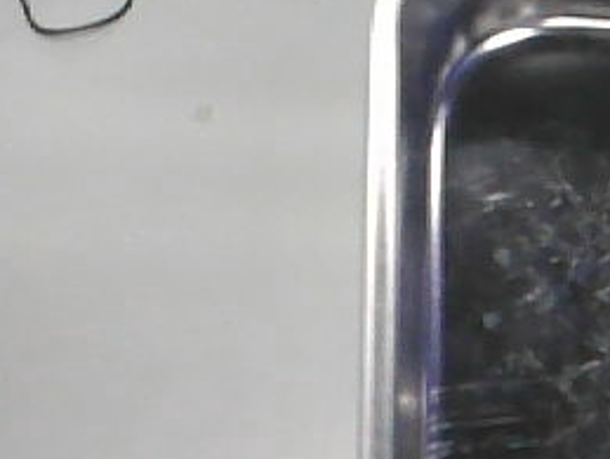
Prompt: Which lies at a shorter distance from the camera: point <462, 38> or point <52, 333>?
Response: point <462, 38>

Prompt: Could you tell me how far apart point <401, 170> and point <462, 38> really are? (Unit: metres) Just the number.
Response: 0.04

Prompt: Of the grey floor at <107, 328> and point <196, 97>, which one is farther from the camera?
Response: point <196, 97>

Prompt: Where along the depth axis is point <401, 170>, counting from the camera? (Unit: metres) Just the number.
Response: 0.21

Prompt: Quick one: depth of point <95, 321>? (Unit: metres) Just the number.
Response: 1.41

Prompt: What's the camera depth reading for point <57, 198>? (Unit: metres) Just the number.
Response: 1.56

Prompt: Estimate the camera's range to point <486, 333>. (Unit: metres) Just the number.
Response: 0.21

